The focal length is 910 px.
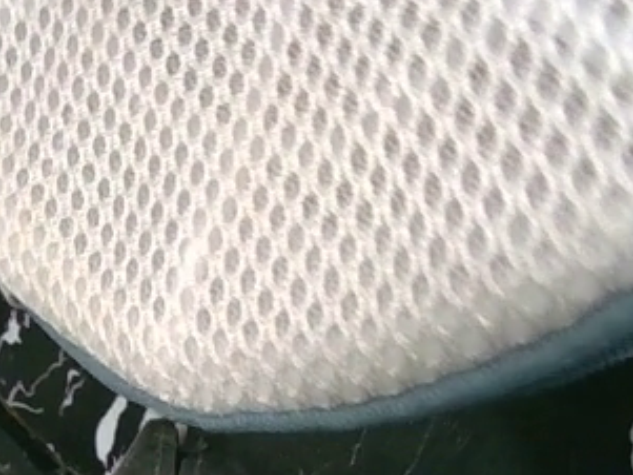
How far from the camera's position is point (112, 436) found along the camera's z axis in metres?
0.29

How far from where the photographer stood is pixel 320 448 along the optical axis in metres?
0.24

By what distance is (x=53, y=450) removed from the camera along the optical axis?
0.990 ft

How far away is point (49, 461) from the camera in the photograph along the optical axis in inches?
12.04

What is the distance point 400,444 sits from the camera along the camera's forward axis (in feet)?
0.76
